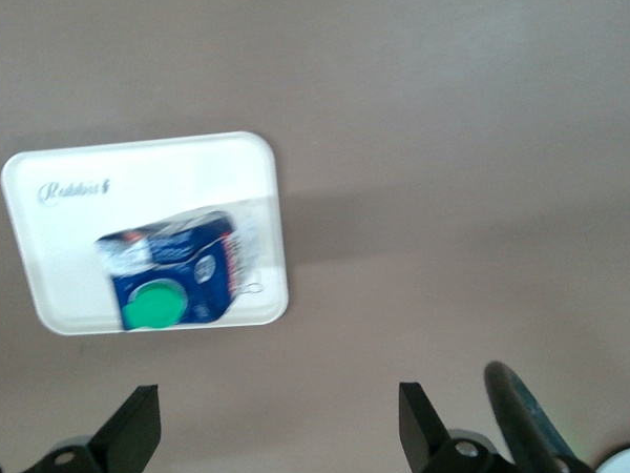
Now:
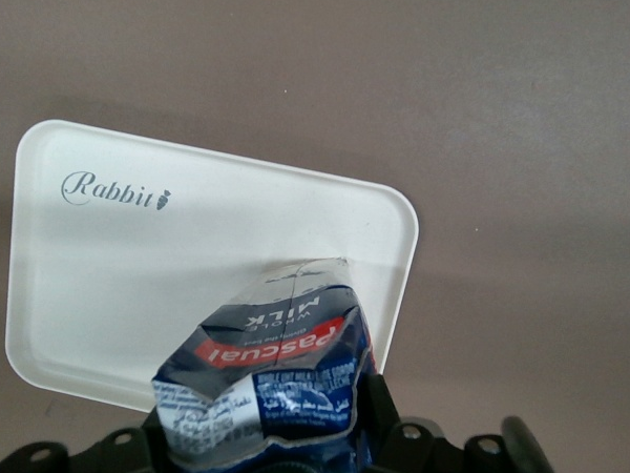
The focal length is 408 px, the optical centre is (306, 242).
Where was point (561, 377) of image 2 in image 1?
[409, 229]
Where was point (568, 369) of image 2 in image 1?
[411, 222]
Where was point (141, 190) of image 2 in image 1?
[90, 184]
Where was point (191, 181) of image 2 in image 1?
[119, 167]
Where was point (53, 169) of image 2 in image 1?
[29, 187]
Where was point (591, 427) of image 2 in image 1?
[442, 258]
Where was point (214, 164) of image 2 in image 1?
[130, 152]
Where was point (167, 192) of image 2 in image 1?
[107, 180]
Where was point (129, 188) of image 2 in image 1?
[82, 184]
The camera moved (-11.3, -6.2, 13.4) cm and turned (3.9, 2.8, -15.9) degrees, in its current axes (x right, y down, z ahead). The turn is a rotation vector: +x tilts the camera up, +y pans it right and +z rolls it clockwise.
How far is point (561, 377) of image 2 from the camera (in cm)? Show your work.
Match in image 1: (409, 229)
Lens distortion: small
With the camera's turn undone = (409, 229) rotated by (-3.9, -2.8, 15.9) degrees = (384, 282)
Disparity in x = 384 − 561 = -177 px
Pixels from centre = 384 − 306 = 78 px
Depth = (focal length × move right − pixels from centre × move ahead) ÷ disparity = (408 × (-11.3) − 78 × 13.4) ÷ (-177) = (-4610.4 − 1045.2) ÷ (-177) = -5655.6 ÷ (-177) = 32.0 cm
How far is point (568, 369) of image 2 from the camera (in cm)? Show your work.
Match in image 1: (411, 222)
Lens distortion: small
With the camera's turn undone = (411, 222) rotated by (-3.9, -2.8, 15.9) degrees = (388, 276)
Disparity in x = 388 − 568 = -180 px
Pixels from centre = 388 − 306 = 82 px
Depth = (focal length × move right − pixels from centre × move ahead) ÷ disparity = (408 × (-11.3) − 82 × 13.4) ÷ (-180) = (-4610.4 − 1098.8) ÷ (-180) = -5709.2 ÷ (-180) = 31.7 cm
